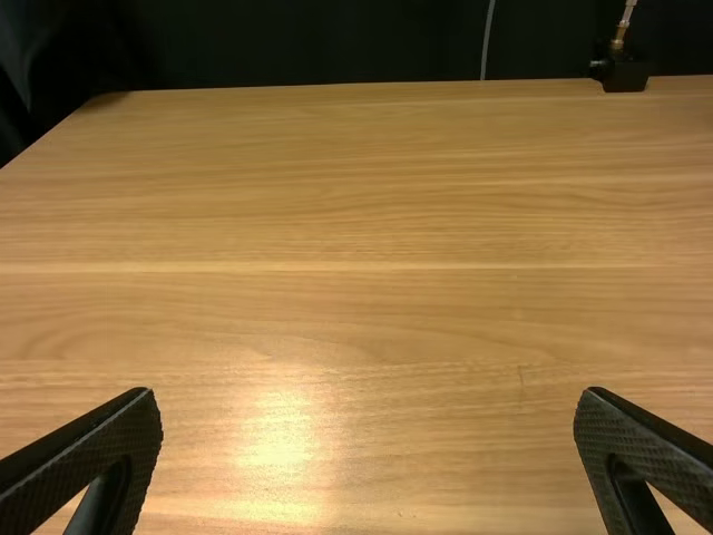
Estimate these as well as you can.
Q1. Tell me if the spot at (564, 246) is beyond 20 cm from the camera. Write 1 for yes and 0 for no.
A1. 1

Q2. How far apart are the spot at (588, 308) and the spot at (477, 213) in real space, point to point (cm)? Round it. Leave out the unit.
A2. 12

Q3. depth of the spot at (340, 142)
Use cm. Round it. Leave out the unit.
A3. 45

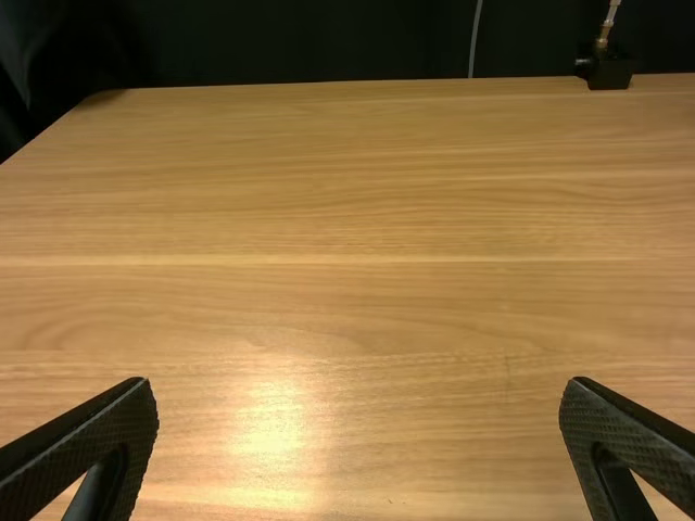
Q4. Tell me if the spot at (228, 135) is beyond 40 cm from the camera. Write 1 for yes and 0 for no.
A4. 1

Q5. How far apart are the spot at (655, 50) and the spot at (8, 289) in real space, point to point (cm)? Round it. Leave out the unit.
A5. 77

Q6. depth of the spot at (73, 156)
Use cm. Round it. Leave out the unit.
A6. 46

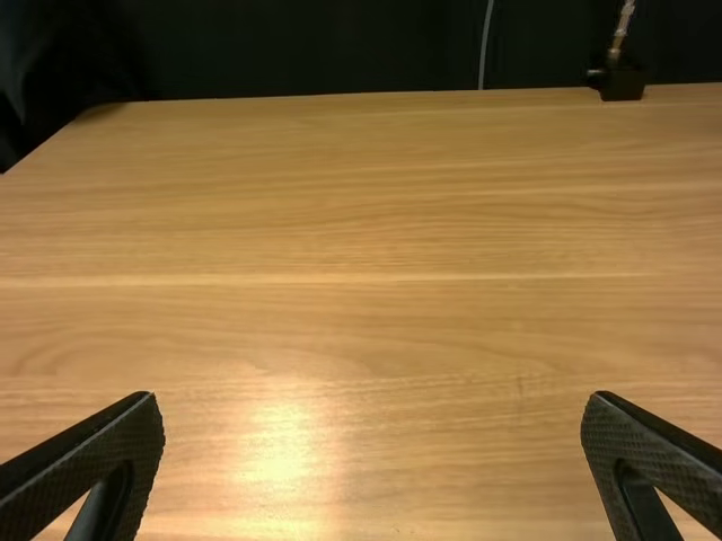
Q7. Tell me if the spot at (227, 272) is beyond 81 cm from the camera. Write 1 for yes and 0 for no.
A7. 0

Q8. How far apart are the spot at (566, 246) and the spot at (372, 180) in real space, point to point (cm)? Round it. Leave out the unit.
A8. 18

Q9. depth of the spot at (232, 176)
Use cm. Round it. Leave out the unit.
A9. 43

